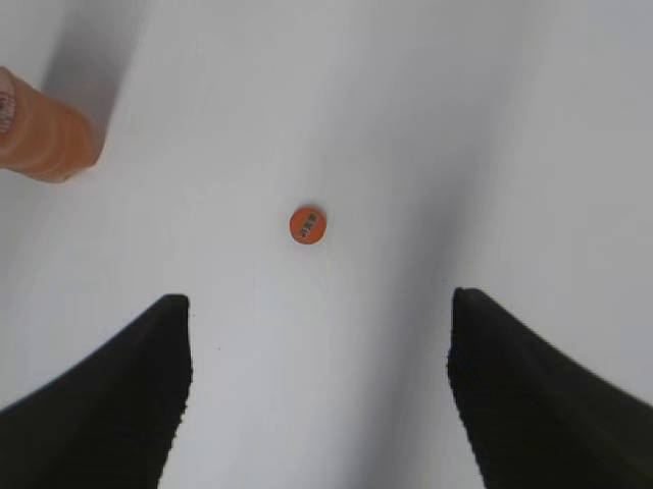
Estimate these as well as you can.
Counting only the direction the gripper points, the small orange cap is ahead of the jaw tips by 251 mm.
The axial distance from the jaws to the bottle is 231 mm.
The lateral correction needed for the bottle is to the left.
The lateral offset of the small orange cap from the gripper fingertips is 7 mm left.
